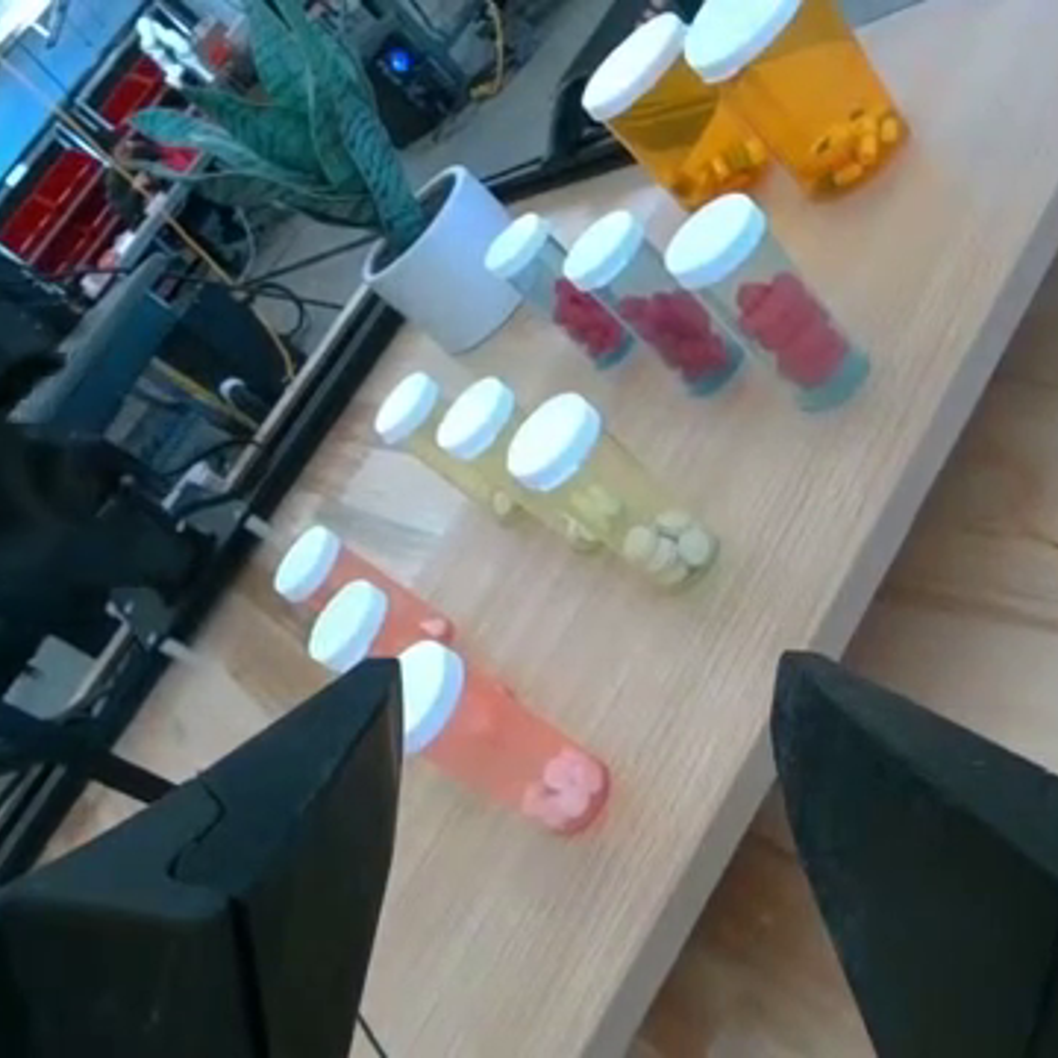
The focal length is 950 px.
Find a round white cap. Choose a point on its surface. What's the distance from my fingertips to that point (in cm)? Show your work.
Where the fingertips would meet: at (592, 698), depth ≈ 10.9 cm
Round white cap: at (721, 233), depth ≈ 24.6 cm
Forward = object depth - fingertip depth = 24.6 - 10.9 = 13.7 cm
Right of the fingertips ≈ 4.7 cm
Down from the fingertips ≈ -9.7 cm
Straight-line distance = sqrt(forward^2 + right^2 + down^2) = sqrt(13.7^2 + 4.7^2 + (-9.7)^2) = 17.4 cm
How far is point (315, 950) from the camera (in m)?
0.07
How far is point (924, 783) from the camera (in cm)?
7.4
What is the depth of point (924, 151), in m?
0.32
